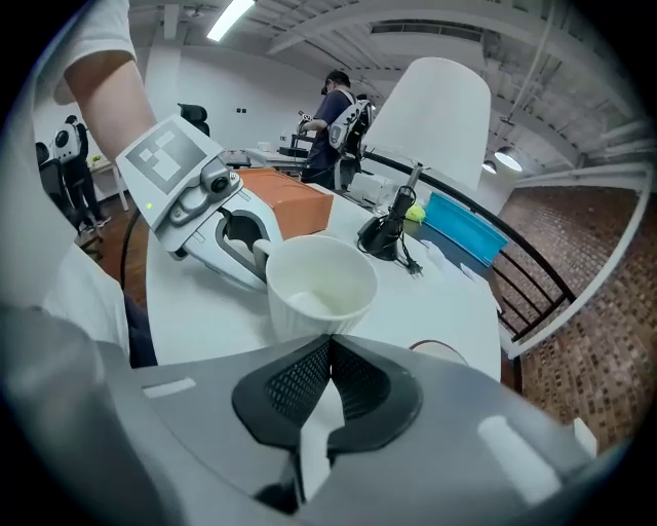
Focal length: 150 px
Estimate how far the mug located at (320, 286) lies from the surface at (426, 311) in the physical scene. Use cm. 20.4
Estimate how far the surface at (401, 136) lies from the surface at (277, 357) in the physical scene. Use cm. 26.2
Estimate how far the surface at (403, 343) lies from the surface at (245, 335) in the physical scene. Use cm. 20.2
